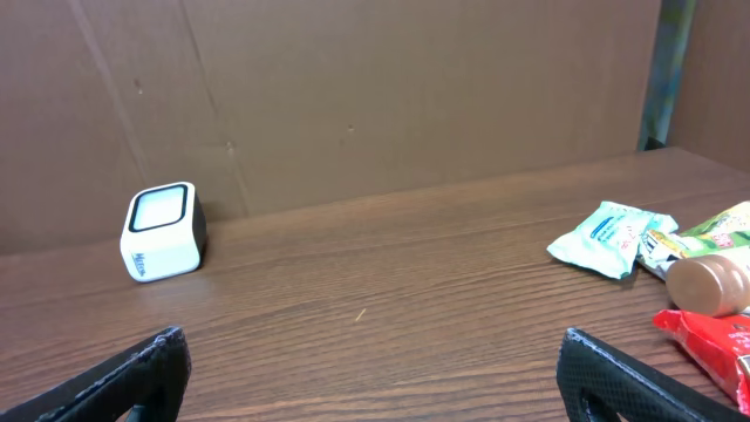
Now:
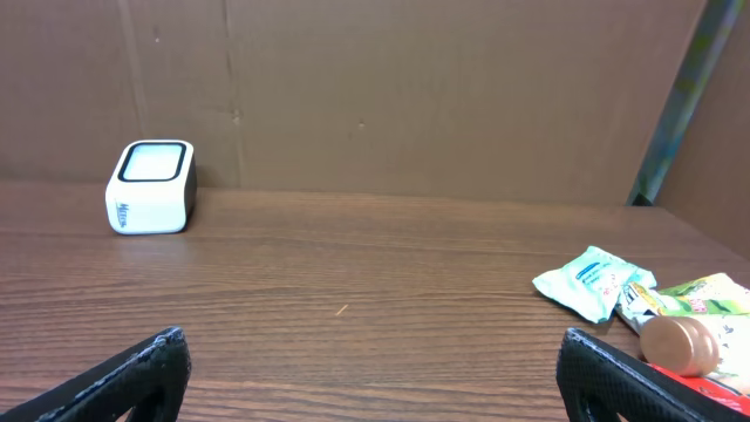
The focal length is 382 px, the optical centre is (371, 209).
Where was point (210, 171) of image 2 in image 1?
[216, 206]
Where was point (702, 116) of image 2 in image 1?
[697, 44]
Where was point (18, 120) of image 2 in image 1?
[32, 194]
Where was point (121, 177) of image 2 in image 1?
[131, 228]
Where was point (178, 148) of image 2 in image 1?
[180, 189]
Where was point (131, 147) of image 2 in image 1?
[137, 198]
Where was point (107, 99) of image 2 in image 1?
[106, 157]
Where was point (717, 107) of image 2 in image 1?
[711, 31]
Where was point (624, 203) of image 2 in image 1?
[634, 150]
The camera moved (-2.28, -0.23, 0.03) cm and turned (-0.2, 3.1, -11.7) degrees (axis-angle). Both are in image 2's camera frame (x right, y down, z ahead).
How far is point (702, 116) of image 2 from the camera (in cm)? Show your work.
In image 1: (697, 44)
Lens distortion: small
With the camera's turn undone = (697, 44) rotated by (0.2, -3.1, 11.7) degrees = (688, 114)
Parallax in x = 688 - 702 = -14 px
Pixels from centre = 688 - 371 = 317 px
Depth = (focal length * move right - pixels from centre * move ahead) / parallax = (382 * (-2.28) - 317 * 0.03) / (-14) = (-870.96 - 9.51) / (-14) = -880.47 / (-14) = 62.9 cm
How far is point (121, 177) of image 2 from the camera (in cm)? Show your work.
In image 1: (131, 228)
Lens distortion: small
With the camera's turn undone = (131, 228) rotated by (0.2, -3.1, 11.7) degrees = (103, 174)
Parallax in x = 103 - 121 = -18 px
Pixels from centre = 103 - 371 = -268 px
Depth = (focal length * move right - pixels from centre * move ahead) / parallax = (382 * (-2.28) - (-268) * 0.03) / (-18) = (-870.96 - (-8.04)) / (-18) = -862.92 / (-18) = 47.9 cm
